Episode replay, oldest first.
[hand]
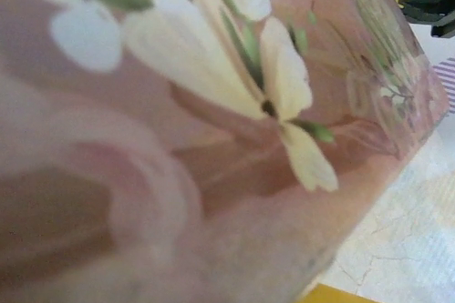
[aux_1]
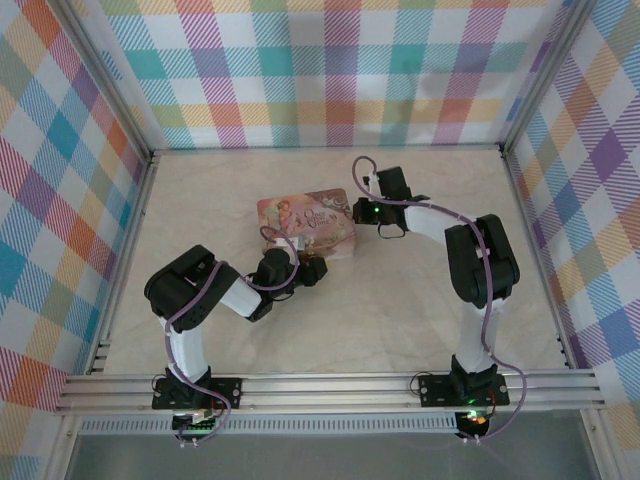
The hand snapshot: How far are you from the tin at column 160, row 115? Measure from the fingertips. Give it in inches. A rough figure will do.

About 2 inches

